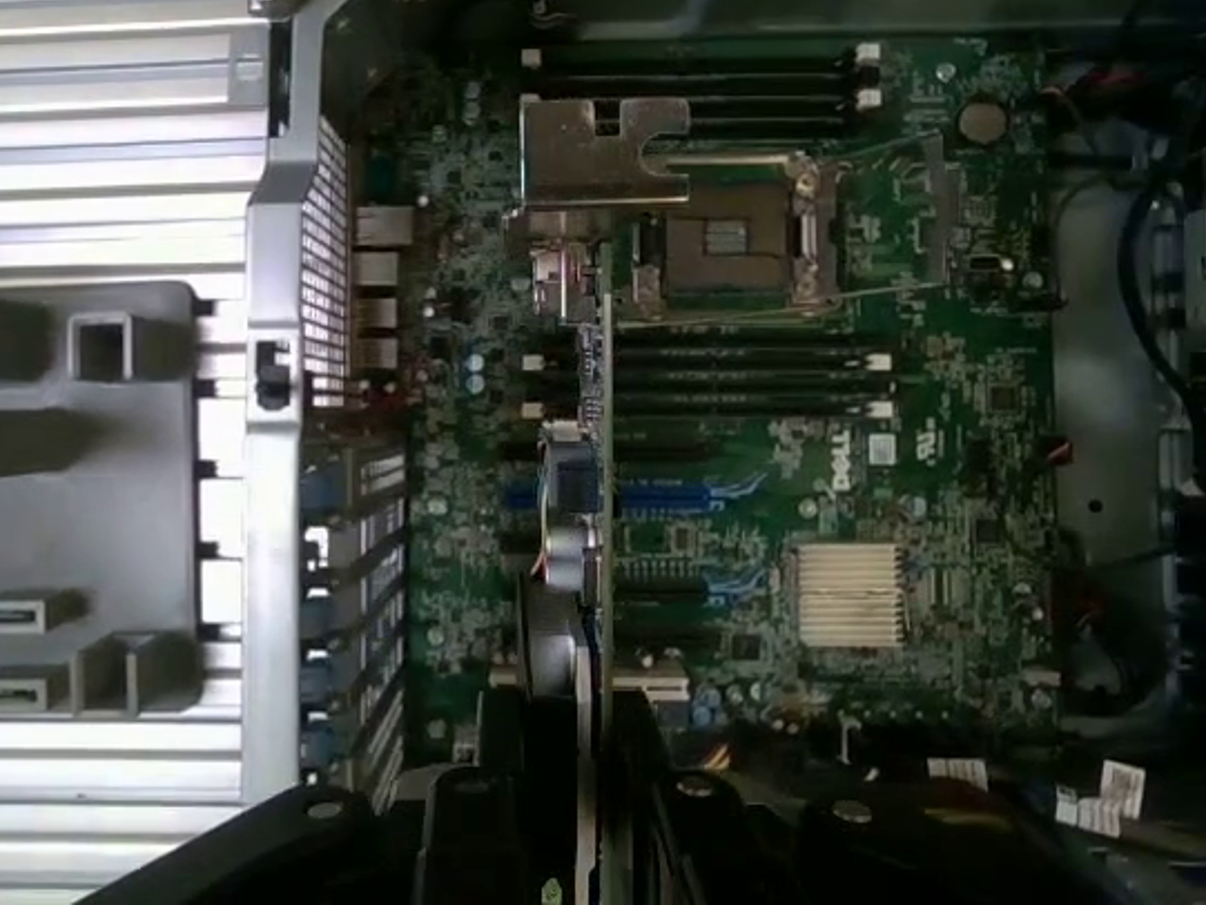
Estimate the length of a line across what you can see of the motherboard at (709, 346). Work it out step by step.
True size ≈ 30.1 cm
Opposite edges: (694, 48), (729, 720)
Size in pixels = √((729 − 694)² + (720 − 48)²) = 673 px
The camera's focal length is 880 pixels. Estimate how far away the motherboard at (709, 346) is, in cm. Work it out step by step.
Distance from the camera = focal length × true size ÷ size in pixels = 880 × 30.1 ÷ 673 = 39.4 cm
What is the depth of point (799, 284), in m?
0.387
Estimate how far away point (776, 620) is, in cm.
38.7
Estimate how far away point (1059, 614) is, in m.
0.378
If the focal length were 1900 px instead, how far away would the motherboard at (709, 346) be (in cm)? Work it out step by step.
Distance from the camera = focal length × true size ÷ size in pixels = 1900 × 30.1 ÷ 673 = 85.0 cm
